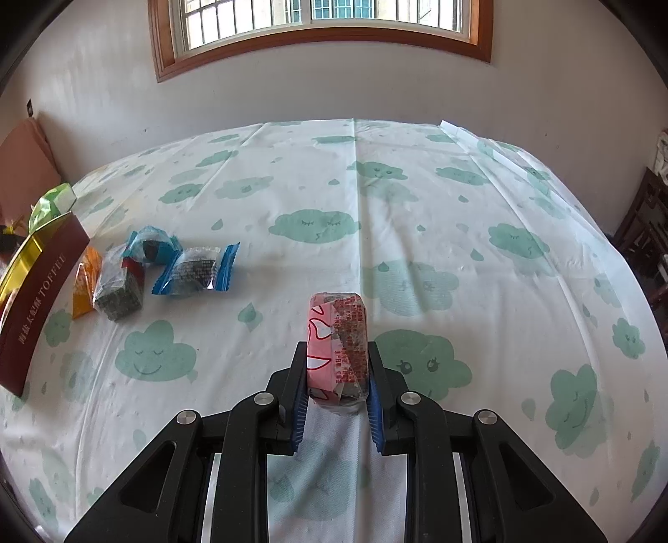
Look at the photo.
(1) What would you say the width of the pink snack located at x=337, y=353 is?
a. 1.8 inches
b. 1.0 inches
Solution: b.
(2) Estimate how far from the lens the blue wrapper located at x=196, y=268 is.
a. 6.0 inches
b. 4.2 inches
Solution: a.
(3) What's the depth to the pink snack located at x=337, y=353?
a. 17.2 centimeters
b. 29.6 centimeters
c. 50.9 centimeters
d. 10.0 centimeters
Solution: d.
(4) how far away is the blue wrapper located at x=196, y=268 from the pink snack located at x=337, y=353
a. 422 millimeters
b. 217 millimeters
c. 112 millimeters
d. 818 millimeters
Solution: c.
